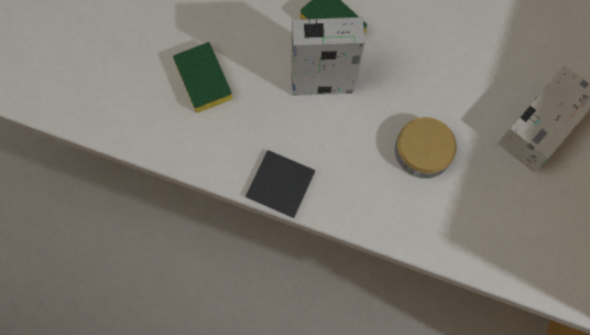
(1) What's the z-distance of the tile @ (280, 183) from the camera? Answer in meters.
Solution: 1.064m.
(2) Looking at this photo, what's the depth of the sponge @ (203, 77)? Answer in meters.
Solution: 1.091m.
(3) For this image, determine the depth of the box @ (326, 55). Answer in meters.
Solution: 0.984m.
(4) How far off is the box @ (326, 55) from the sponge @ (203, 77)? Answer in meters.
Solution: 0.208m.
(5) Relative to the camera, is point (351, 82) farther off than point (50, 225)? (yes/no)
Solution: No.
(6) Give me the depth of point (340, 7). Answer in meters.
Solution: 1.122m.
